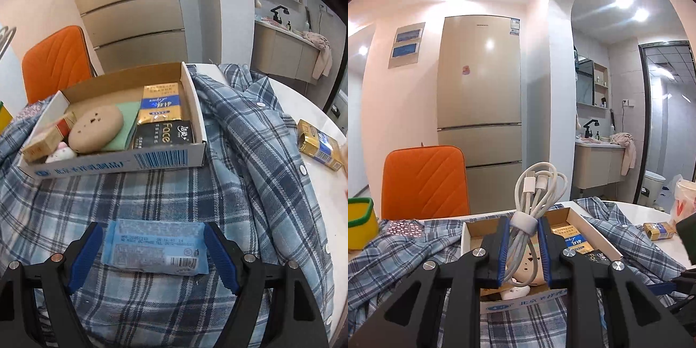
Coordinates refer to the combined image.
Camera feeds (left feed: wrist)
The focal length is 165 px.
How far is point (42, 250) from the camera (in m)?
0.150
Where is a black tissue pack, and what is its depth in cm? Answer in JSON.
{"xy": [163, 135], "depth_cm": 16.7}
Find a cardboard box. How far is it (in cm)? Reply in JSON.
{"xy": [127, 163], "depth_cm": 16.4}
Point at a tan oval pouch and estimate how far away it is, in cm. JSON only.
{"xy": [97, 127], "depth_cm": 18.9}
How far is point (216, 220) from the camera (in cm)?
13.9
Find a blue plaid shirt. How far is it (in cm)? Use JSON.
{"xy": [247, 150], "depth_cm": 13.6}
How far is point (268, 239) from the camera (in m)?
0.110
